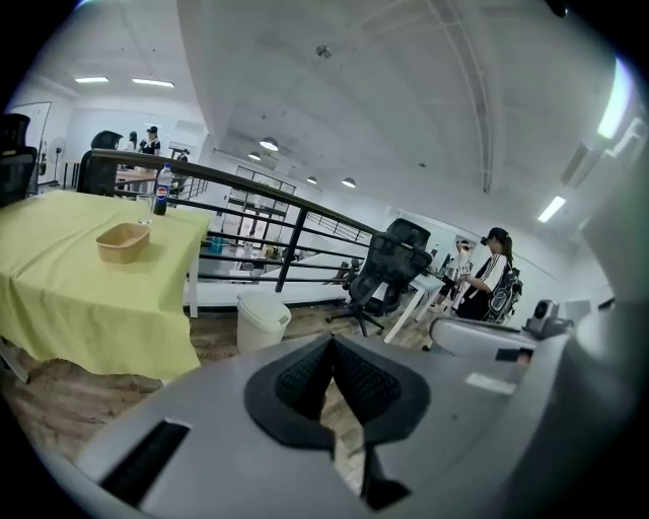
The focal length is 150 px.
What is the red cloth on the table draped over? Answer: A table, but the cloth is yellow-green, not red.
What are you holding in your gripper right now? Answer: Nothing, the gripper is empty.
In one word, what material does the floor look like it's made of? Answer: Wood
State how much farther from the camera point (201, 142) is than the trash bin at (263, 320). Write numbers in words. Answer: two hundred fifty centimetres
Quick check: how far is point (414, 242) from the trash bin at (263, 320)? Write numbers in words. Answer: one hundred thirteen centimetres
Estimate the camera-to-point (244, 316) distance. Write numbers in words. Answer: seventy-three centimetres
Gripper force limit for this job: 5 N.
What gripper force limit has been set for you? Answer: 5 N
